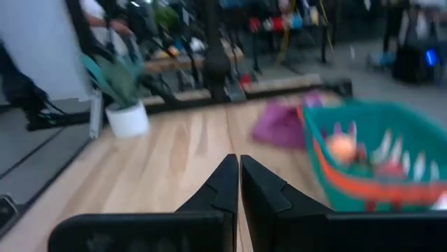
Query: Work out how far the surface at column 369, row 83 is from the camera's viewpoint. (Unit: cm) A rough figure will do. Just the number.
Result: 330
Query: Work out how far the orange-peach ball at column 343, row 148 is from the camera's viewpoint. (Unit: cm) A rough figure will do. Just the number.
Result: 39
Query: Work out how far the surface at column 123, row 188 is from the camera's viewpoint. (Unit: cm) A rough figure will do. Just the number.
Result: 42
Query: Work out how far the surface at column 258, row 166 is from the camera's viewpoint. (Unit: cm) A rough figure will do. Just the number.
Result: 9
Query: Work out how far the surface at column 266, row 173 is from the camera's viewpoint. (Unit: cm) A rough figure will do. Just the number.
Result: 8
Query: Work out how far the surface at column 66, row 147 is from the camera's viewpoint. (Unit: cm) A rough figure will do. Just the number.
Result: 60
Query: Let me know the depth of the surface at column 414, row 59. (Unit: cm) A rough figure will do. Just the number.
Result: 291
